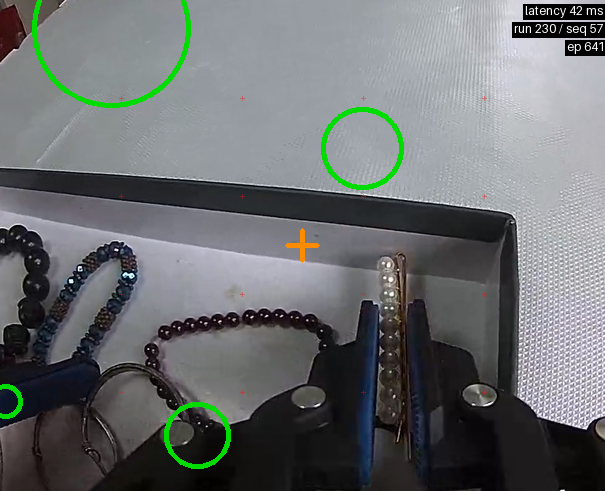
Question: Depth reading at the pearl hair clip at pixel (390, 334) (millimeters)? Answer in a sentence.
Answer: From the lens, the pearl hair clip at pixel (390, 334) is about 126 mm away.

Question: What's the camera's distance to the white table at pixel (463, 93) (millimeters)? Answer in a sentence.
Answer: The distance between the lens and the white table at pixel (463, 93) is 203 mm.

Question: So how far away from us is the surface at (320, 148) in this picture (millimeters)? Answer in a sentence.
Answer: The surface at (320, 148) lies at roughly 199 mm from the camera.

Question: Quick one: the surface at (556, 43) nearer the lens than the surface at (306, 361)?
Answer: no

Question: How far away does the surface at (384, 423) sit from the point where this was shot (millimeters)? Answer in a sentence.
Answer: Along the camera's viewing axis, the surface at (384, 423) is 125 mm out.

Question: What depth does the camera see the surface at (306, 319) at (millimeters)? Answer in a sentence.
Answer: The camera sees the surface at (306, 319) at a depth of 147 mm.

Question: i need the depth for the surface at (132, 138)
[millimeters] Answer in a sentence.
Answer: The distance between the lens and the surface at (132, 138) is 235 mm.

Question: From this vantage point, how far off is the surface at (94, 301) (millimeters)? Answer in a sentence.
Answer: By my estimate, the surface at (94, 301) is 174 mm from the camera.

